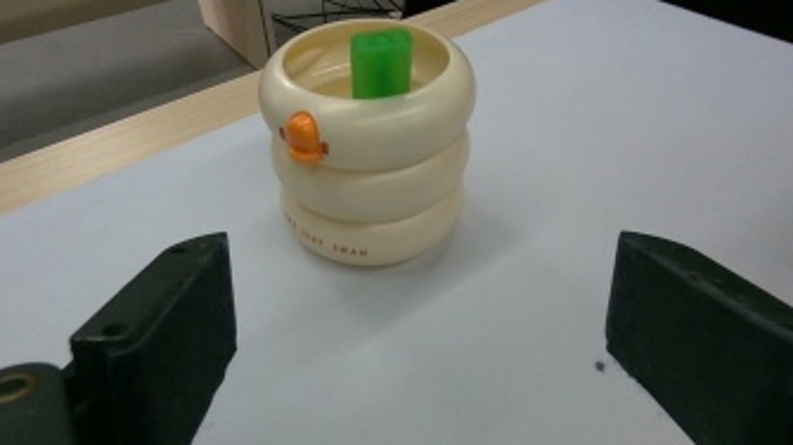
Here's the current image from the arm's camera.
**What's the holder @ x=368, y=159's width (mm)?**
96

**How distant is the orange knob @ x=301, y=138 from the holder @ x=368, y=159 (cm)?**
3.0

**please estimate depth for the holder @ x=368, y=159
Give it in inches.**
8.7

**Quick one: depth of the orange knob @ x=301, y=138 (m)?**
0.215

